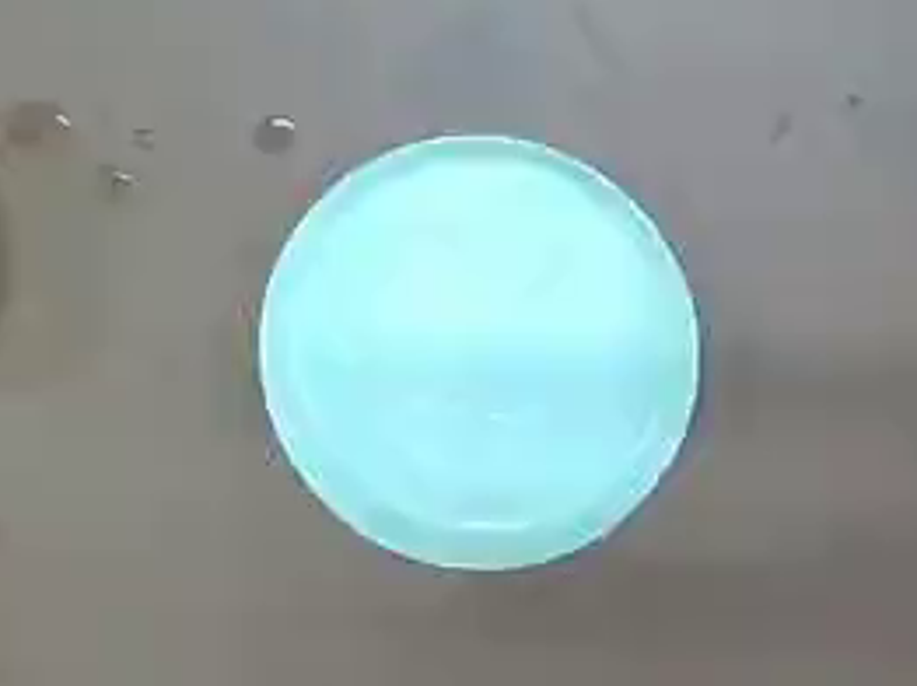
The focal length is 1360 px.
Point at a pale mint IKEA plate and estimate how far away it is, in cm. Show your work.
Pixel: (481, 348)
Edge pixels: (260, 353), (698, 353)
Apparent span = 698 - 260 = 438 px
Real span ≈ 18.4 cm
Depth = focal length * real span / apparent span = 1360 * 18.4 / 438 = 57.1 cm
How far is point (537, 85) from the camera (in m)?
0.560
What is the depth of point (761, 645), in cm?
61.3
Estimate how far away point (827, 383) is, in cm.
58.6
